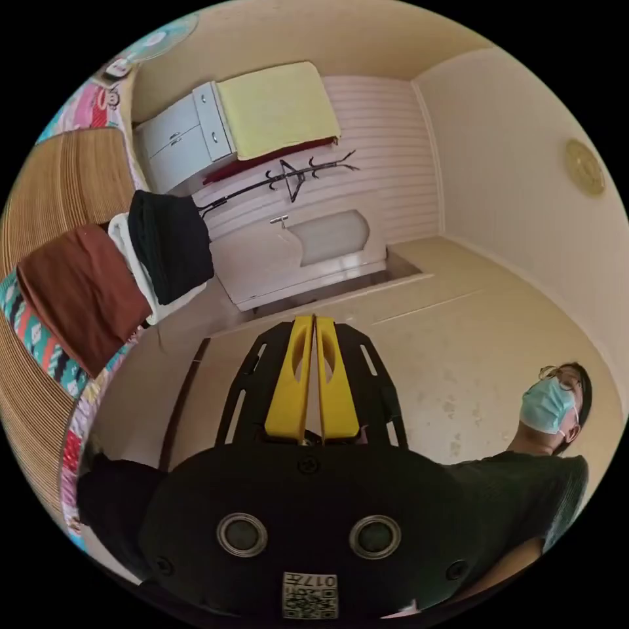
the depth at the spot at column 398, row 198?
Options: 13.3 feet | 5.7 feet | 8.7 feet | 20.4 feet
5.7 feet
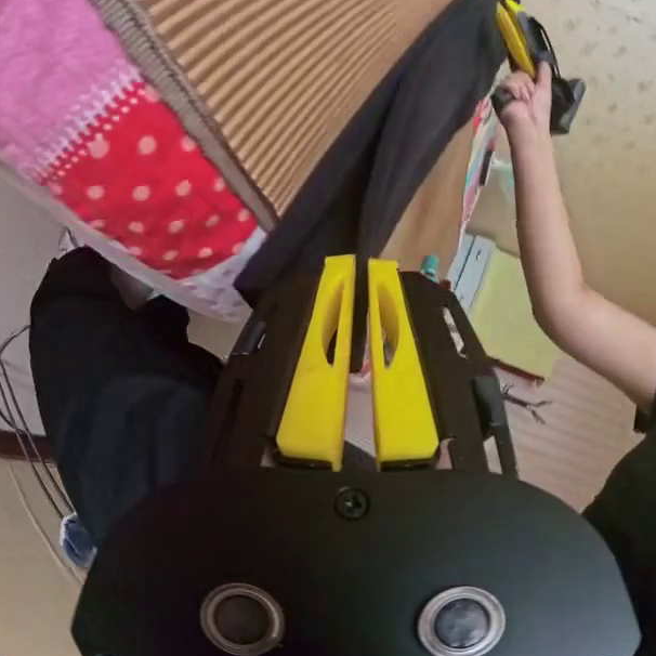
the depth at the spot at column 136, row 174?
Options: 0.5 feet | 0.7 feet | 1.0 feet | 1.5 feet
0.5 feet
